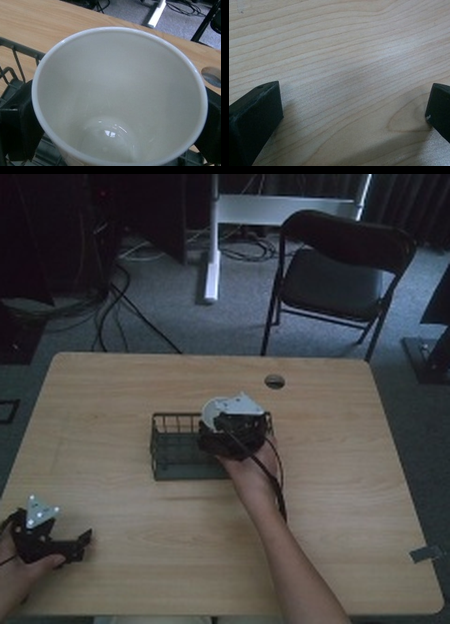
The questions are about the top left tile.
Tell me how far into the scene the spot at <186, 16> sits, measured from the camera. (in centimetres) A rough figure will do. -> 169
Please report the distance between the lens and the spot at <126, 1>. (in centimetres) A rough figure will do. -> 176
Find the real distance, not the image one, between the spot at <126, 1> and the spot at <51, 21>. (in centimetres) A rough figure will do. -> 159
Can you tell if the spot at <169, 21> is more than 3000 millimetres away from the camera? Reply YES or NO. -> NO
